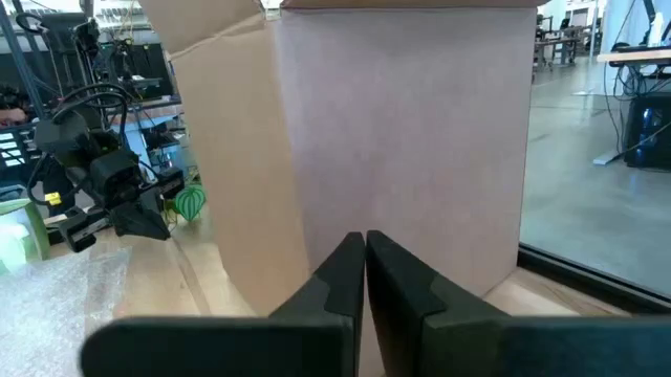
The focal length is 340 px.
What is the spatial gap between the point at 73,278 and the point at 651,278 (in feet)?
7.63

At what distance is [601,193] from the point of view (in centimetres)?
251.9

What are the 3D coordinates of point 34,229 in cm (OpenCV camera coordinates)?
(-47.9, 6.5, 53.6)

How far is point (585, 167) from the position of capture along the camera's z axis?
2.98 metres

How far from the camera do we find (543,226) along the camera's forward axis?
222.8 centimetres

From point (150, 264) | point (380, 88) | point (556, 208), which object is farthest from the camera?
point (556, 208)

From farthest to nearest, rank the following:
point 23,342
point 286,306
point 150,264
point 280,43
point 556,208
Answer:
point 556,208 → point 150,264 → point 23,342 → point 280,43 → point 286,306

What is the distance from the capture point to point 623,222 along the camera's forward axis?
2141 millimetres

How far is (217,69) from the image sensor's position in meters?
0.23

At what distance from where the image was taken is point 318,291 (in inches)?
2.55

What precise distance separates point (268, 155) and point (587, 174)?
343.1 centimetres

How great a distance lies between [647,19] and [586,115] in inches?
64.49

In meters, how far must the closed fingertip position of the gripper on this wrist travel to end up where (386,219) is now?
0.12

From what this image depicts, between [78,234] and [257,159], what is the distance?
0.41 m

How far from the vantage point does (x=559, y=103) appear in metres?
4.58

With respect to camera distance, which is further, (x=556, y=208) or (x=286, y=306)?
(x=556, y=208)

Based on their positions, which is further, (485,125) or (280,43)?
(485,125)

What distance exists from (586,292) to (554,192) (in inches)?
107.77

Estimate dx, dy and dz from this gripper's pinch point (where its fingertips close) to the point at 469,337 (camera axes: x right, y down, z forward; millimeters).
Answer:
(7, 0, -66)

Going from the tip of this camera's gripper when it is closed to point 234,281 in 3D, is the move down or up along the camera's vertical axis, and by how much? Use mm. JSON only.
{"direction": "down", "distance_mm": 90}

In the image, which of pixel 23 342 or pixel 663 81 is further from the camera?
pixel 663 81

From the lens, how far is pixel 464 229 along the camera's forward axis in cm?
28.4

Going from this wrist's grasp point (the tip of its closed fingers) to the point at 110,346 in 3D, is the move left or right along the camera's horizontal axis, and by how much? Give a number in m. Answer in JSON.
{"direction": "left", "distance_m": 0.033}

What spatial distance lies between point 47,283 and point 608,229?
2664 millimetres

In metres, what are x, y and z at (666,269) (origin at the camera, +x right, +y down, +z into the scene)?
(1.700, 0.414, 1.724)

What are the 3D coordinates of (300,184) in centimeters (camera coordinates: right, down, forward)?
(-1.8, -0.2, 18.0)

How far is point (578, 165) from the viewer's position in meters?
3.02
